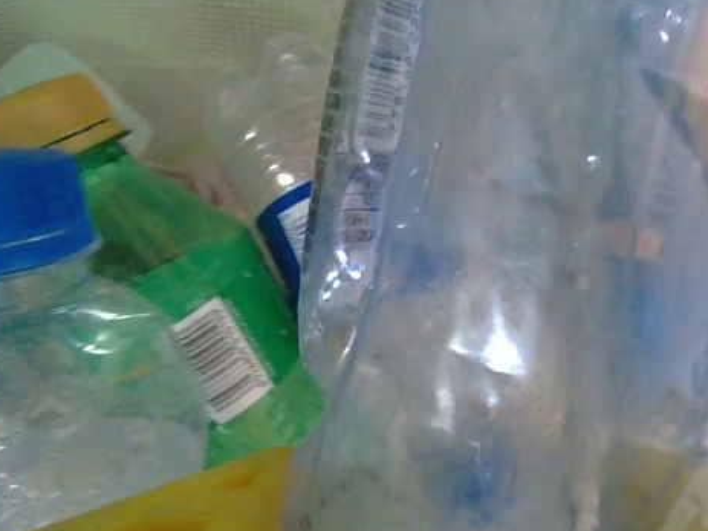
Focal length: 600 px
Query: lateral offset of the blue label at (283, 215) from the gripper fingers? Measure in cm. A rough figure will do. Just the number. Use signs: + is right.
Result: -5
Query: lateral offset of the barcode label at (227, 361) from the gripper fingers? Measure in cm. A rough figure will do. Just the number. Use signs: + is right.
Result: -6
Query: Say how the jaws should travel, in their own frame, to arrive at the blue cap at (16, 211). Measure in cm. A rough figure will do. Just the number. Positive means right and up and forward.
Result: [-8, 3, 3]
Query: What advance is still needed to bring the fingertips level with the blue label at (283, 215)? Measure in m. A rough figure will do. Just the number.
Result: 0.09
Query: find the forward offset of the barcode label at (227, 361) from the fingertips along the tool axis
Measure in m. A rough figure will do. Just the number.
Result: 0.06
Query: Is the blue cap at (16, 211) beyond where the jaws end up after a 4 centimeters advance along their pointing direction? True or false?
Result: false
